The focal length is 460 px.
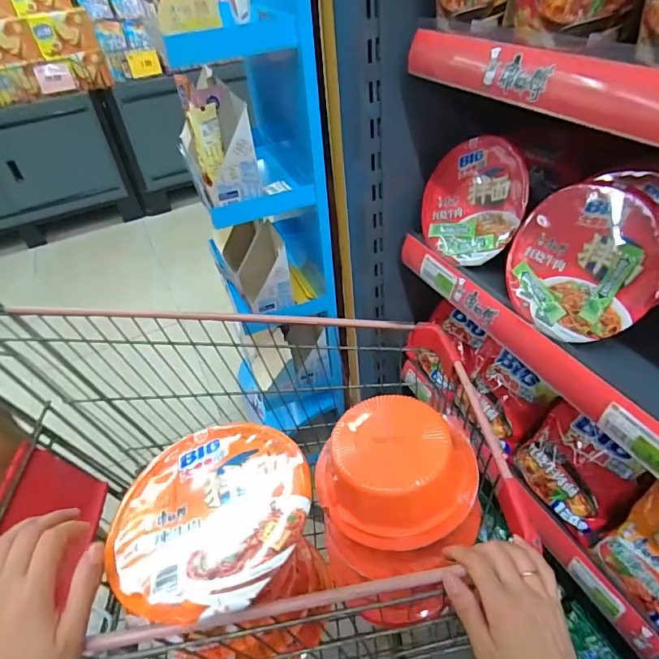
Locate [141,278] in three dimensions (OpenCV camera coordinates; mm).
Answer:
(-846, -228, 2059)

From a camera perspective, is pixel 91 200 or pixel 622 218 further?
pixel 91 200

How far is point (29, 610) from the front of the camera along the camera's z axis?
0.320 m

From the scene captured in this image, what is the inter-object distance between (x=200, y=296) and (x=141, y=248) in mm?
549

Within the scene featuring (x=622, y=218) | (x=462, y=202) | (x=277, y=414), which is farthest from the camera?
(x=277, y=414)

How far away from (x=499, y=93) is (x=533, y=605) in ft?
1.567

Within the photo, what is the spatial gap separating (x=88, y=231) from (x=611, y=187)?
92.56 inches

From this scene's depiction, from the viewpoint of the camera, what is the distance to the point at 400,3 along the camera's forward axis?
564mm

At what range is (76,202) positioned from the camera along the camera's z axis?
7.188ft

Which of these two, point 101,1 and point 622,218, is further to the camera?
point 101,1

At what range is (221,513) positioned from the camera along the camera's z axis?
1.344ft

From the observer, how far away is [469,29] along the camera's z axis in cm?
51.7

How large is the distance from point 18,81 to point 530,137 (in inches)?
80.26

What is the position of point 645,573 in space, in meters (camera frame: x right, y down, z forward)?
(0.386, 0.298, 0.559)

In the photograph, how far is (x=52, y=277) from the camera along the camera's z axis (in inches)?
80.80

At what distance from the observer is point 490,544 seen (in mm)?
410

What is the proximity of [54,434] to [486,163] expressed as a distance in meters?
0.751

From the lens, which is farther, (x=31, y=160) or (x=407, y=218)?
(x=31, y=160)

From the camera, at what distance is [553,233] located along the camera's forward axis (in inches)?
22.03

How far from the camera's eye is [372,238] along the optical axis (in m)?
0.777

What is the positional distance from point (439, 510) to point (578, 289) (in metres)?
0.299

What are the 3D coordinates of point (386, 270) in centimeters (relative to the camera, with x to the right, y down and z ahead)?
(10.2, -10.5, 81.6)

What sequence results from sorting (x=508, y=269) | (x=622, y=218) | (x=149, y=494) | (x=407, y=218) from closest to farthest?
(x=149, y=494)
(x=622, y=218)
(x=508, y=269)
(x=407, y=218)
